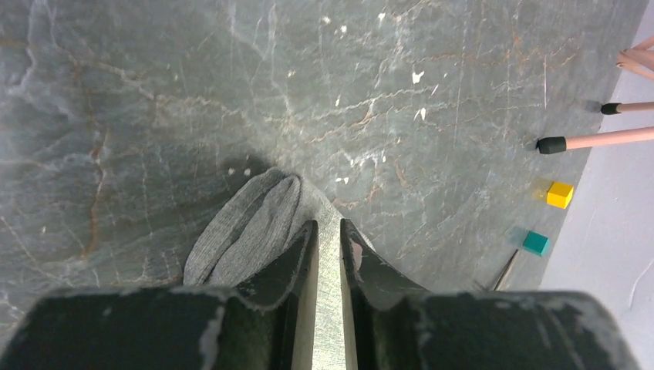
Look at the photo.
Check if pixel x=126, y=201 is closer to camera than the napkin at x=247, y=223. Yes
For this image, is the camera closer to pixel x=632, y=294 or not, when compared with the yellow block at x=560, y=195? No
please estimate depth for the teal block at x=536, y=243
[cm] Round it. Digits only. 47
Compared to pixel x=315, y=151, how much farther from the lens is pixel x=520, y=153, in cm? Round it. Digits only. 20
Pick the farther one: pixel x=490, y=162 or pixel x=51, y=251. pixel x=490, y=162
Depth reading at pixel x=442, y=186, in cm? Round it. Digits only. 26
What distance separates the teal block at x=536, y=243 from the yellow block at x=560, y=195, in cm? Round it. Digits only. 8
